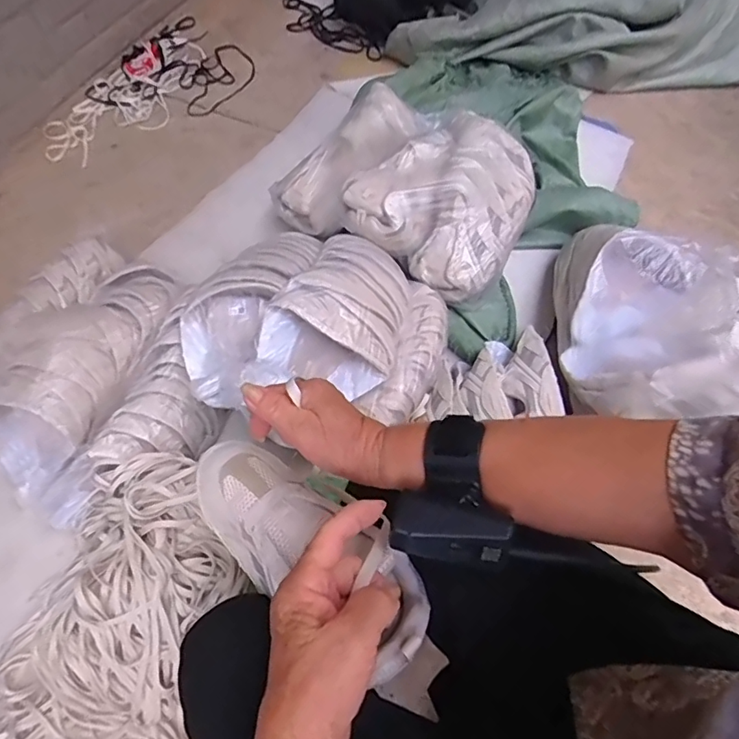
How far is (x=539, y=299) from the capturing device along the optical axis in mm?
959

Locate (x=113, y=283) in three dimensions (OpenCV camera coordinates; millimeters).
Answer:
(-430, -144, 855)

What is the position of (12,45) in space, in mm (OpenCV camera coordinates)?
(-789, -716, 1126)

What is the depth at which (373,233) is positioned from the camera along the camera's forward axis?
2.875ft

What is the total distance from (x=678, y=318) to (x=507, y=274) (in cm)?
35.7

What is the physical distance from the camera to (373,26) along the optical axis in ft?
4.651

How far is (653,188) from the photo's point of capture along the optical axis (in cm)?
119.5

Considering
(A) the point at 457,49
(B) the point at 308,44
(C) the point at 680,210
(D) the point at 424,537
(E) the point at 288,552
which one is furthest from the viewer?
(B) the point at 308,44

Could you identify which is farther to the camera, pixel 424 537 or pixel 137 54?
pixel 137 54

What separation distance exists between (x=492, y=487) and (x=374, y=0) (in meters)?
1.494

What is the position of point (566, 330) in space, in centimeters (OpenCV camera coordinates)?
(32.4, -6.5, 83.8)

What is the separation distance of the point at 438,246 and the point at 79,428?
2.092 ft

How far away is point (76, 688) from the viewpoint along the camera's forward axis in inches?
24.36

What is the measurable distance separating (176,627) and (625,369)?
0.666m

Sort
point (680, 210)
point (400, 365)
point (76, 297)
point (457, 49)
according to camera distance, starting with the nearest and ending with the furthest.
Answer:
point (400, 365)
point (76, 297)
point (680, 210)
point (457, 49)

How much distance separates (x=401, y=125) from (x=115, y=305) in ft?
2.129

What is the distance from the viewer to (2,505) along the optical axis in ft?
2.609

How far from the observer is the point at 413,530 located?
0.299 m

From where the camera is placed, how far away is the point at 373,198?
0.859 m

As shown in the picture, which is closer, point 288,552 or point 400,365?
point 288,552

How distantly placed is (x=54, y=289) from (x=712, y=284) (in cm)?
102.6

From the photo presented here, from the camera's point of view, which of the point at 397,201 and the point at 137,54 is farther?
the point at 137,54

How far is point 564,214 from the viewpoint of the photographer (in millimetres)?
1005
